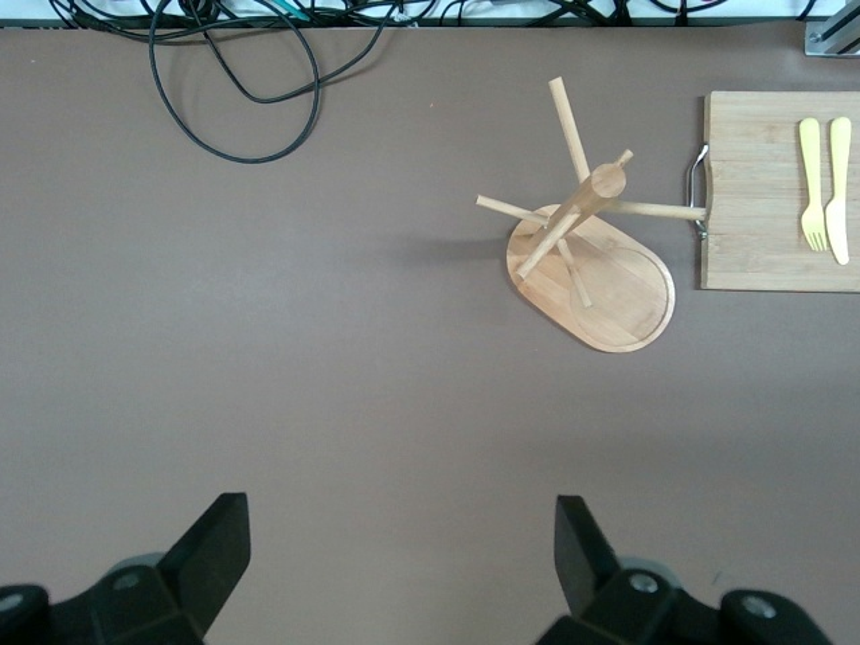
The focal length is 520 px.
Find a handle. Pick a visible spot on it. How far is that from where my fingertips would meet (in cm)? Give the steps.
Where the fingertips would meet: at (401, 525), depth ~ 16.4 cm
Handle: at (810, 140), depth ~ 61.5 cm
Ahead = object depth - fingertip depth = 61.5 - 16.4 = 45.1 cm
Right of the fingertips ~ 45.9 cm
Down from the fingertips ~ -28.6 cm
Total distance = sqrt(ahead**2 + right**2 + down**2) = sqrt(45.1**2 + 45.9**2 + (-28.6)**2) = 70.4 cm
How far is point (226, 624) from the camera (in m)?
0.66
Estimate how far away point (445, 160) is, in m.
0.65
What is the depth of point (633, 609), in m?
0.10
